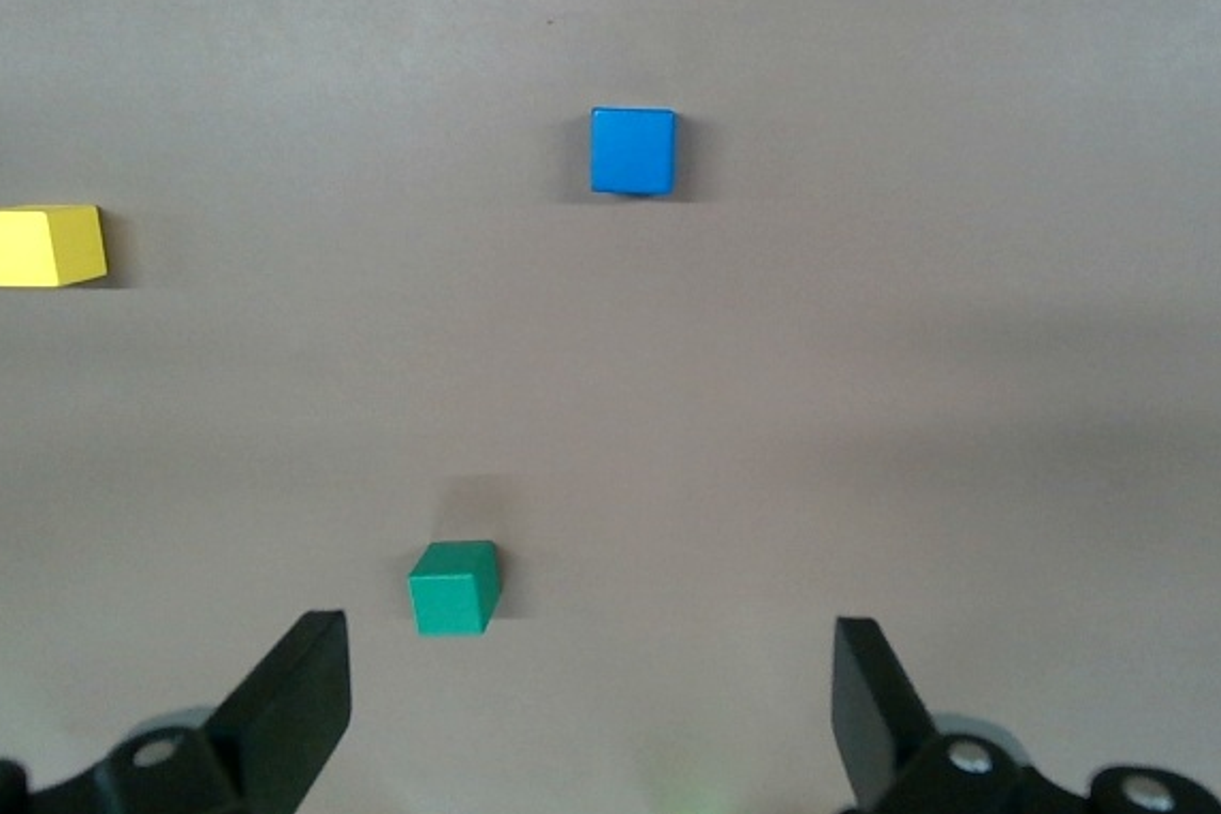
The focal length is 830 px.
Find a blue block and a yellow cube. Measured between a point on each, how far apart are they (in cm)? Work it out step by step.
Blue block: at (632, 139), depth ≈ 49.6 cm
Yellow cube: at (35, 246), depth ≈ 53.1 cm
Gap in the image plane ≈ 39.3 cm
Depth gap = 53.1 - 49.6 = 3.5 cm
Distance = √(gap in the image plane² + depth gap²) = √(39.3² + 3.5²) = 39.5 cm
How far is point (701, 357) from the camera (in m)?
0.576
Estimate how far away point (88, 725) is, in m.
0.684
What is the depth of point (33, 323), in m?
0.599
